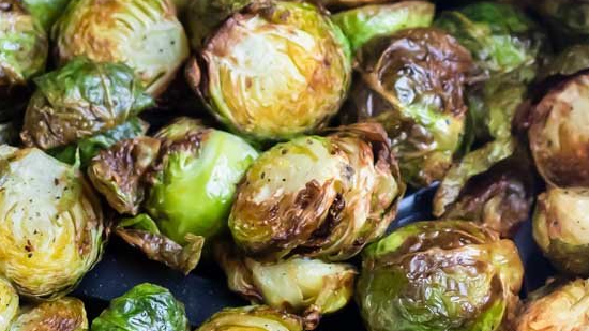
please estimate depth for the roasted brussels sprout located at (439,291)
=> Maybe 0.522 m.
